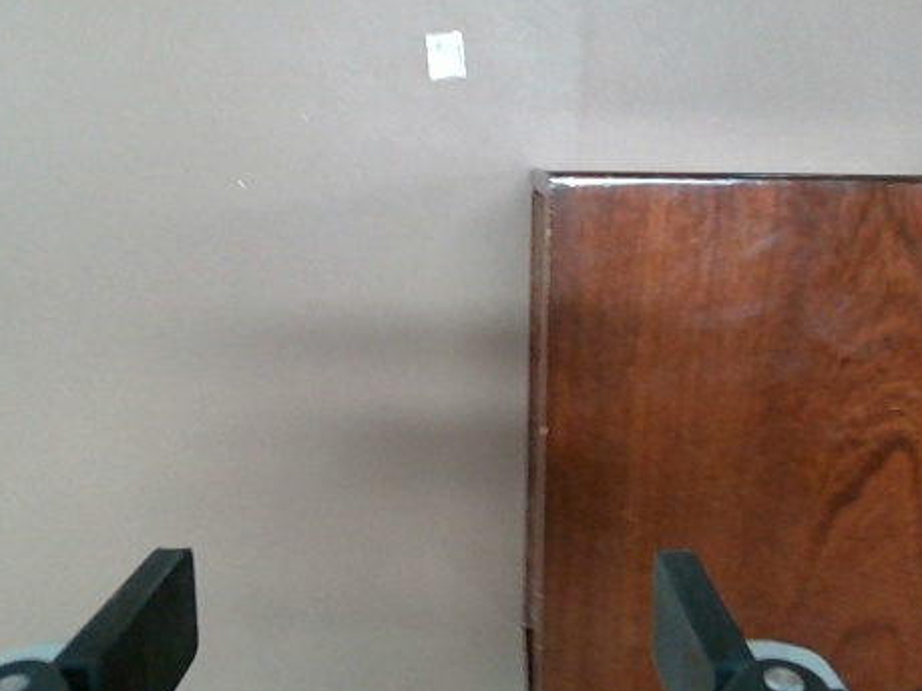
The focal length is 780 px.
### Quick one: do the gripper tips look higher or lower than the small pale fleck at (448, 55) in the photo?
In the photo, the gripper tips appear lower than the small pale fleck at (448, 55).

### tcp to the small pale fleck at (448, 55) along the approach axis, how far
The small pale fleck at (448, 55) lies ahead of the gripper tips, along the gripper axis, by 0.380 metres.

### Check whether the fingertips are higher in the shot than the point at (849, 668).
Yes.

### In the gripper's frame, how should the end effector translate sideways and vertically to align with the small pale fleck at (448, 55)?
The in-plane displacement from the gripper axis to the small pale fleck at (448, 55) amounts to 0.006 metres to the left and 0.180 metres up.

